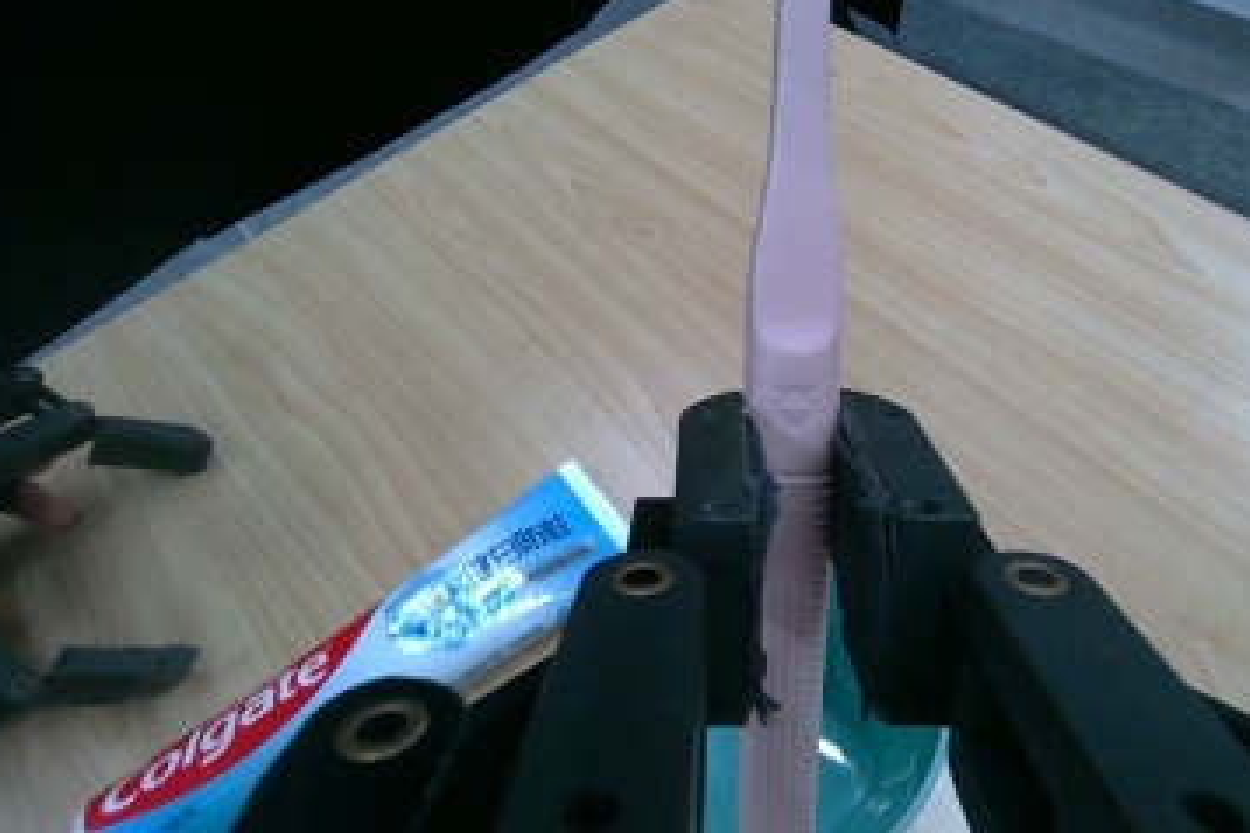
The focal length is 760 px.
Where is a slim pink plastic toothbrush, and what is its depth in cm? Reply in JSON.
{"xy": [793, 316], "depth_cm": 9.0}
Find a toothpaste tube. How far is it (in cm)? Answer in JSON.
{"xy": [484, 600], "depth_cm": 26.9}
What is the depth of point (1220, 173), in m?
1.18
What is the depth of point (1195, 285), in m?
0.34
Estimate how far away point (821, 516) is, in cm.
9.6
